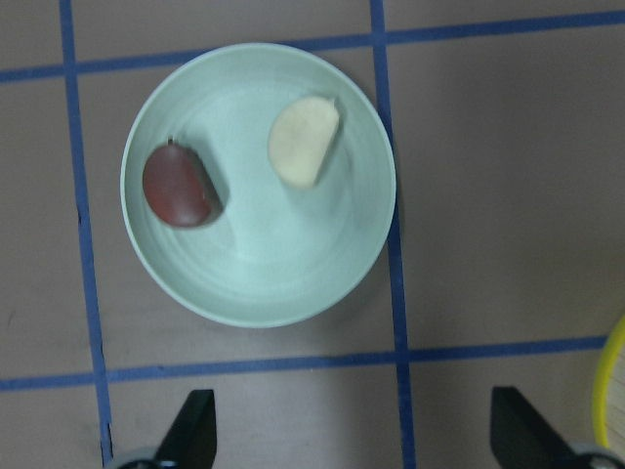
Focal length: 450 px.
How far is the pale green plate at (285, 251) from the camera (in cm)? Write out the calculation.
True size ≈ 20.3 cm
Edge pixels: (257, 44), (257, 326)
Apparent size = 326 − 44 = 282 px
Distance = focal length × true size ÷ apparent size = 450 × 20.3 ÷ 282 = 32.4 cm
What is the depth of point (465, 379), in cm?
34.9
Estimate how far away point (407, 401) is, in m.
0.35
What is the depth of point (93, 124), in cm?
35.5
